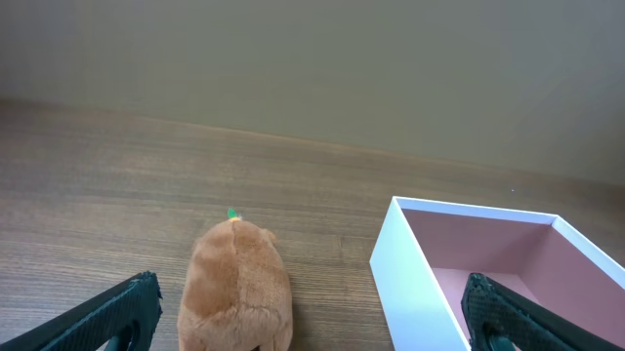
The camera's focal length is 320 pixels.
> Is the brown plush at pixel (235, 316) less than 8 cm from the gripper's fingertips? Format: JSON
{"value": false}
